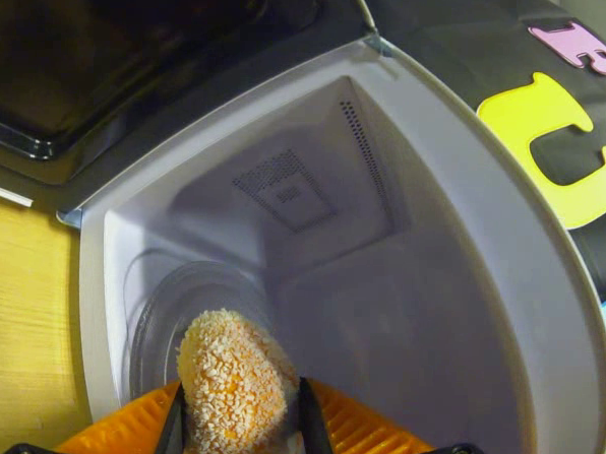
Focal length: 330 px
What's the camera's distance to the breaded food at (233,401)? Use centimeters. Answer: 10.2 centimeters.
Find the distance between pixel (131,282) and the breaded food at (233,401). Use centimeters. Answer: It's about 11.7 centimeters.
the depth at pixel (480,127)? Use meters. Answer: It's roughly 0.104 meters from the lens.
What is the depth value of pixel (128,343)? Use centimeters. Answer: 15.8 centimeters or so.
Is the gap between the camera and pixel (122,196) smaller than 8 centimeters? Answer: no
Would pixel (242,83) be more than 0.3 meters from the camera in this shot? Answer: no
